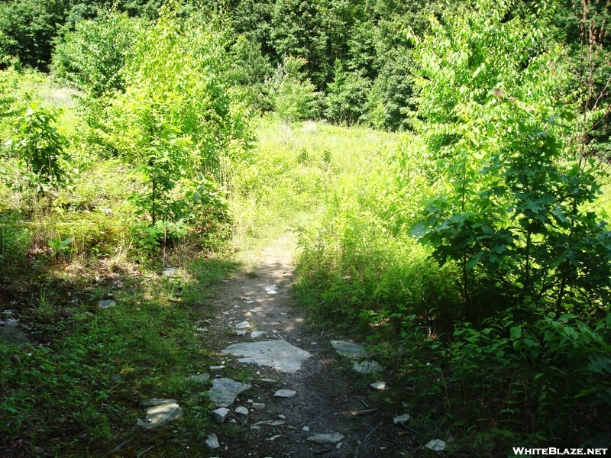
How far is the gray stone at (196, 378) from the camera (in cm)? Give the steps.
Edges: (185, 379), (210, 377)
Real span ≈ 20.7 cm
Span in pixels = √((210 - 185)² + (379 - 377)²) = 25 px
Focal length ≈ 440 px
Depth = focal length × real span / span in pixels = 440 × 20.7 / 25 = 364.3 cm
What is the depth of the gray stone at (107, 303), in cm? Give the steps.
Edges: (98, 306), (115, 301)
Real span ≈ 18.9 cm
Span in pixels = √((115 - 98)² + (306 - 301)²) = 18 px
Depth = focal length × real span / span in pixels = 440 × 18.9 / 18 = 462.0 cm
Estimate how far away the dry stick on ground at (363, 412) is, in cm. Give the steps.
Edges: (350, 414), (377, 410)
Real span ≈ 20.7 cm
Span in pixels = √((377 - 350)² + (414 - 410)²) = 27 px
Depth = focal length × real span / span in pixels = 440 × 20.7 / 27 = 337.3 cm
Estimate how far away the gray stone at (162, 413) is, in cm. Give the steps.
Edges: (136, 422), (181, 409)
Real span ≈ 34.3 cm
Span in pixels = √((181 - 136)² + (422 - 409)²) = 47 px
Depth = focal length × real span / span in pixels = 440 × 34.3 / 47 = 321.1 cm
